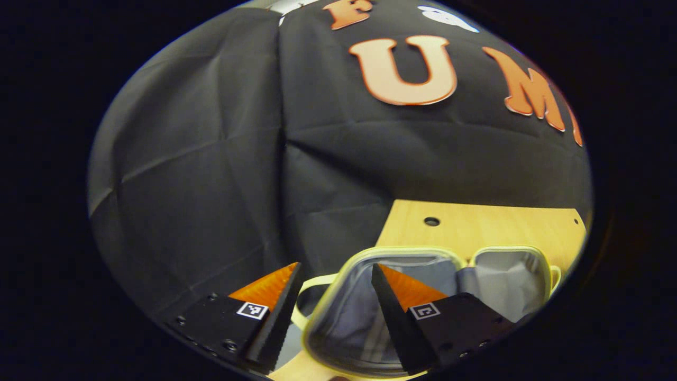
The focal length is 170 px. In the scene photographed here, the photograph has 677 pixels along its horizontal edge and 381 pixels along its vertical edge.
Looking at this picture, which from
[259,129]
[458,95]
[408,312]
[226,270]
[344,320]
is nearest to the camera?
[408,312]

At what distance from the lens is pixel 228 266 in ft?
1.38

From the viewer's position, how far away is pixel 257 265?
20.50 inches

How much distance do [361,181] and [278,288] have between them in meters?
0.58

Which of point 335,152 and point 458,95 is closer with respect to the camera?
point 458,95

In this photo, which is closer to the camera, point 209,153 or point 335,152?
point 209,153

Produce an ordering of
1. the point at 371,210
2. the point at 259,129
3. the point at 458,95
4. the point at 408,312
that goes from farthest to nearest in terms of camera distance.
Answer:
the point at 371,210
the point at 259,129
the point at 458,95
the point at 408,312

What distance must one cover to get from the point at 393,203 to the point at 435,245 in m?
0.30

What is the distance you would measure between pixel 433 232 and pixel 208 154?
69.4cm

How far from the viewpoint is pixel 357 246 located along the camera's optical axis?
690mm

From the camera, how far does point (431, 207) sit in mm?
561

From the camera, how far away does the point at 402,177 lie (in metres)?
0.58

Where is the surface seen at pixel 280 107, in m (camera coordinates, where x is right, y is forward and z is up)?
(-0.226, 0.560, 0.387)

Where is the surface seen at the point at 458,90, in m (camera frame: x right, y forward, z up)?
(0.367, 0.320, 0.359)

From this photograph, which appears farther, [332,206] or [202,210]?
[332,206]

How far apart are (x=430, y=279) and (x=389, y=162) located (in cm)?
43.7

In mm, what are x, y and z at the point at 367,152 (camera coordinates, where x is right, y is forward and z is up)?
(103, 563, 161)

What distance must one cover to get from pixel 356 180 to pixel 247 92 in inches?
21.76

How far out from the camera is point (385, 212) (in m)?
0.67

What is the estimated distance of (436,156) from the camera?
0.48 metres

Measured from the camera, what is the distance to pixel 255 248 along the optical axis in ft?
1.69

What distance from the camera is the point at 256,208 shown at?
0.53 metres

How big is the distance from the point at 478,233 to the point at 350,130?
1.861 ft
